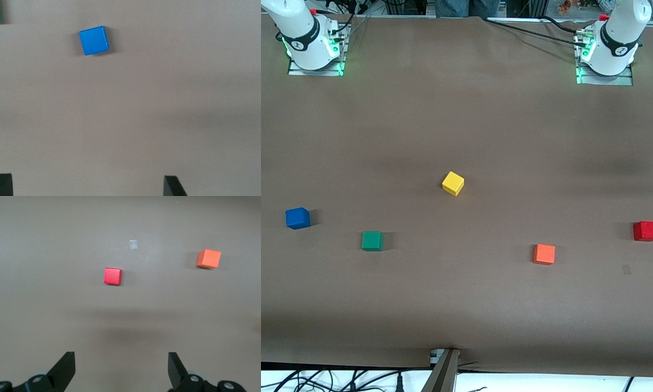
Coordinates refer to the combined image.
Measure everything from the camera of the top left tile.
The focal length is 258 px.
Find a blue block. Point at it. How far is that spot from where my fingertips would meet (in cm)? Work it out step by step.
Where the fingertips would meet: at (91, 181), depth ≈ 16.4 cm
Blue block: at (93, 40), depth ≈ 51.2 cm
Forward = object depth − fingertip depth = 51.2 − 16.4 = 34.8 cm
Right of the fingertips ≈ -1.7 cm
Down from the fingertips ≈ -15.4 cm
Straight-line distance = √(forward² + right² + down²) = √(34.8² + (-1.7)² + (-15.4)²) = 38.1 cm
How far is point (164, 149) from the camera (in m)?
0.617
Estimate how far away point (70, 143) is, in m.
0.623
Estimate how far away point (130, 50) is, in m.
0.561
